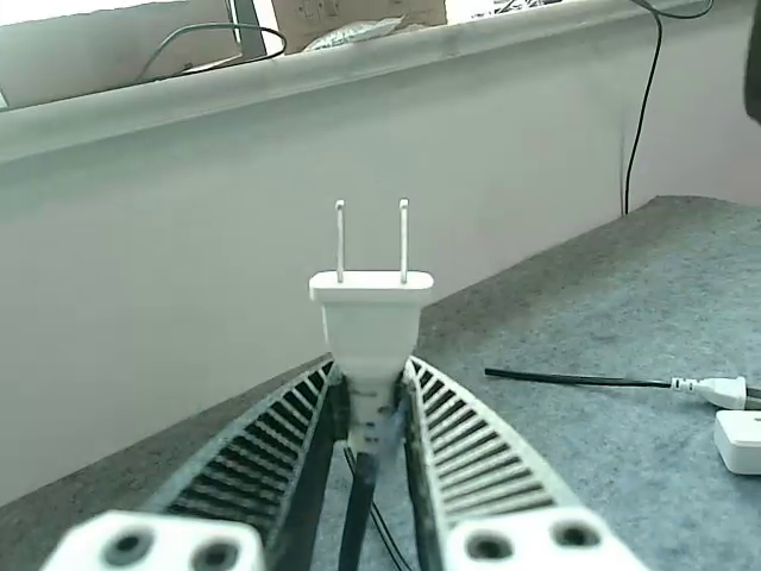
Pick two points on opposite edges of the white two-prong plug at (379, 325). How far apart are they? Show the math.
Real size ≈ 2.2 cm
Edge pixels: (322, 307), (416, 337)
Size in the image = √((416 - 322)² + (337 - 307)²) = 99 px
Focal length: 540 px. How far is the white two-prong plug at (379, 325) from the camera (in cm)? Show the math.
Distance = focal length × real size / size in the image = 540 × 2.2 / 99 = 12.0 cm
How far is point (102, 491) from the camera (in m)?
0.39
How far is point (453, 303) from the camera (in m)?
0.56
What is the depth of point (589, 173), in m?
0.65
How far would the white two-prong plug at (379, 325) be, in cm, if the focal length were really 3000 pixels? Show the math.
Distance = focal length × real size / size in the image = 3000 × 2.2 / 99 = 66.7 cm
